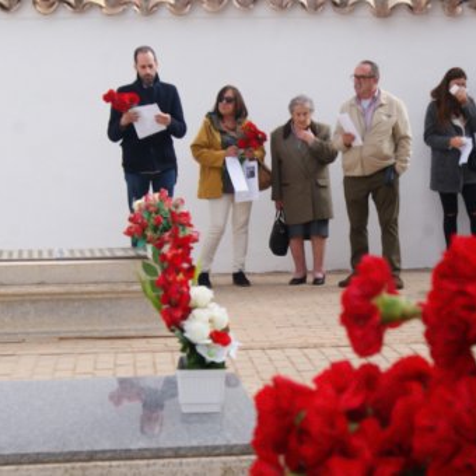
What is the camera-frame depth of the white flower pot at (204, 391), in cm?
484.8
